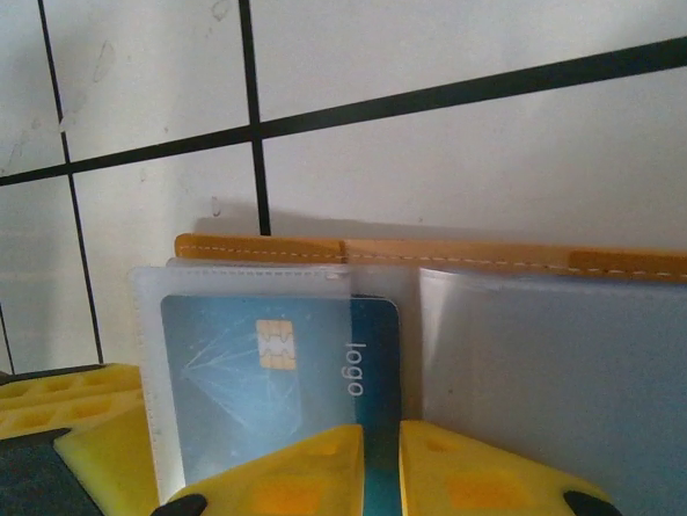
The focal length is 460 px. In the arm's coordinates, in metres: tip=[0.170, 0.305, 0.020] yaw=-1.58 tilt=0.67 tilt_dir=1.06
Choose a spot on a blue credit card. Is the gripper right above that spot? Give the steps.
Blue credit card: at (268, 380)
Going straight down, the gripper lands at: (383, 446)
Offset right in the image ≈ -0.024 m
Offset up in the image ≈ 0.012 m
Image right, in the arm's axes = (cos(yaw), sin(yaw)) = (cos(-1.58), sin(-1.58)) = (-0.009, -1.000)
Image up, in the arm's axes = (-sin(yaw), cos(yaw)) = (1.000, -0.009)
Move = offset right × image right + offset up × image up = -0.024 × (-0.009, -1.000) + 0.012 × (1.000, -0.009) = (0.012, 0.024) m
New position = tip + move = (0.170, 0.305) + (0.012, 0.024) = (0.182, 0.329) m
Distance to move = √(0.012² + 0.024²) = 0.027 m
Lined up (within 0.02 m)? 0.027 ≥ 0.02, so no
